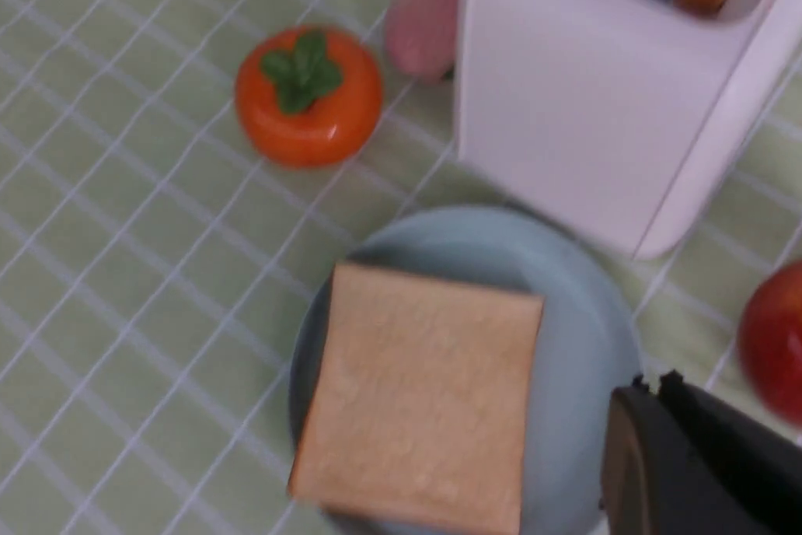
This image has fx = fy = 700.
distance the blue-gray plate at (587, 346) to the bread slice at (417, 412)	10 cm
